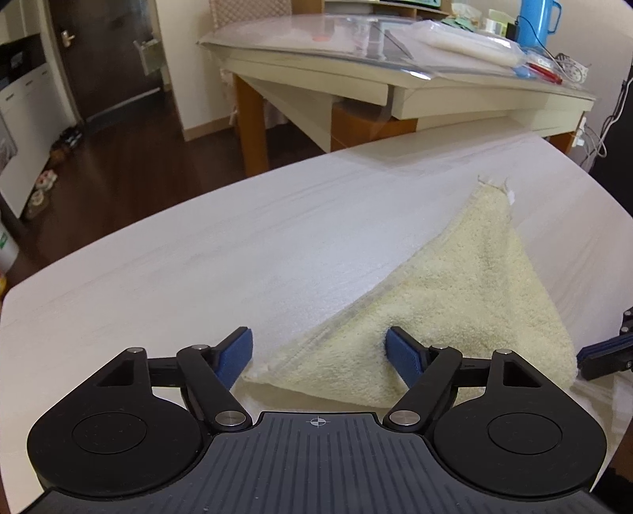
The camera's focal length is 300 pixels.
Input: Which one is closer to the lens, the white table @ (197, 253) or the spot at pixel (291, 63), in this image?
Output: white table @ (197, 253)
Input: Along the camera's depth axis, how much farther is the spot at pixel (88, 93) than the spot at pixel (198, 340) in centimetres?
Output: 171.8
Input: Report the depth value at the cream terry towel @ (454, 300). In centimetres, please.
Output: 17.5
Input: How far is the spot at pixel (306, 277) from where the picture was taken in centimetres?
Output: 20.2
